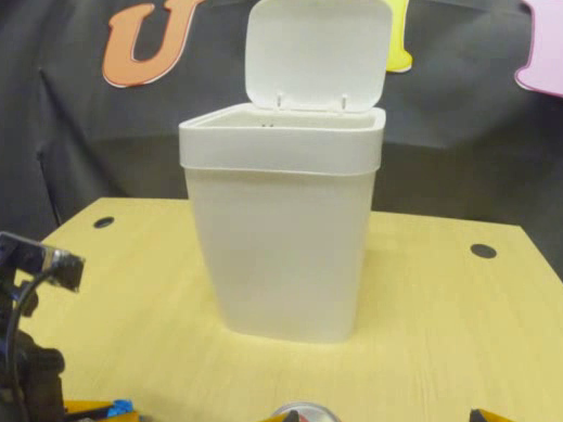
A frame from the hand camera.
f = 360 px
deeper object, the surface at (138, 255) vs the surface at (459, 370): surface at (138, 255)
distance between the surface at (316, 257) and the surface at (247, 372) (cm): 17.6
depth reading for the surface at (511, 221) (cm): 65.5
the surface at (286, 297) distance from the surface at (192, 389) (cm): 16.9
